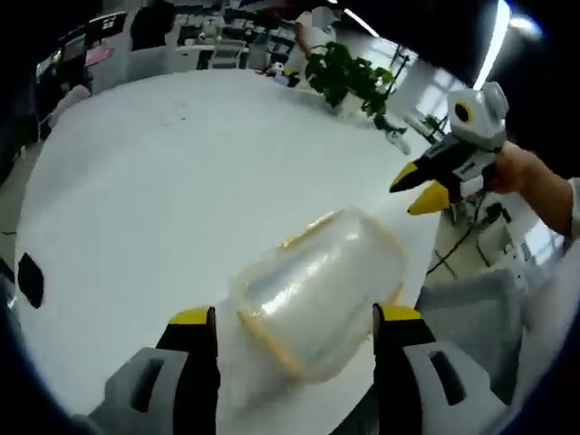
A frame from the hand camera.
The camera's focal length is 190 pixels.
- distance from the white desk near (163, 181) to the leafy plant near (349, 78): 64.8 cm.
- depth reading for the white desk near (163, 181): 23.8 cm.
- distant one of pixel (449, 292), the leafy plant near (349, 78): The leafy plant near (349, 78).
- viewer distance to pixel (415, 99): 344.9 cm.
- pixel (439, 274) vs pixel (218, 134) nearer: Pixel (218, 134).
